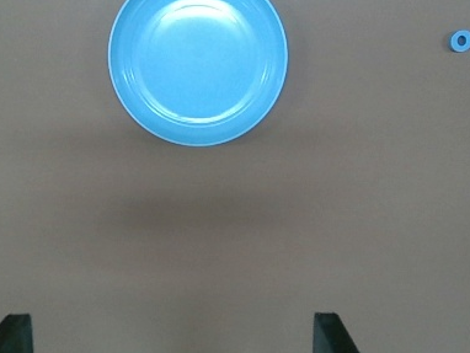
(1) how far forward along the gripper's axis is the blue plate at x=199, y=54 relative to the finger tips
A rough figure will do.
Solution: Approximately 39 centimeters
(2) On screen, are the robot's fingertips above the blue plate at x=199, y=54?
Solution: No
